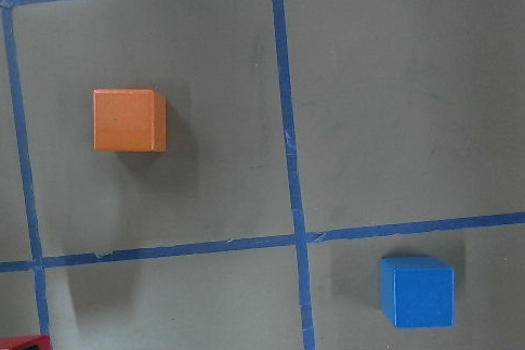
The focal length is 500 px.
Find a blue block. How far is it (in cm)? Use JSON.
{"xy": [416, 283], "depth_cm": 40.7}
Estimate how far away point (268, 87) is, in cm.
44.5
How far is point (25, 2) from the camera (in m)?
0.45
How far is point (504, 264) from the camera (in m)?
0.45
